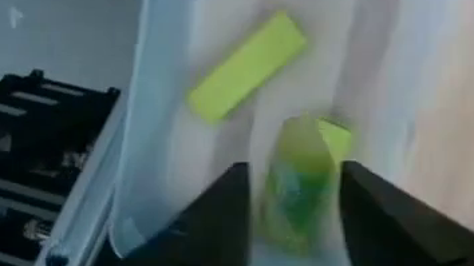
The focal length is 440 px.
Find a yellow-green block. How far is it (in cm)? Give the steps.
Position in the image: (275, 44)
Opposite edges: (196, 111), (296, 25)
Size in the image = √((296 - 196)² + (111 - 25)²) = 132 px
Actual size ≈ 7.7 cm
Distance from the camera = focal length · actual size / size in the image = 440 · 7.7 / 132 = 25.7 cm
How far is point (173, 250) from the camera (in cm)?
6.3
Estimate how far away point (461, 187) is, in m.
0.26
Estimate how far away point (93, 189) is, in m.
0.22
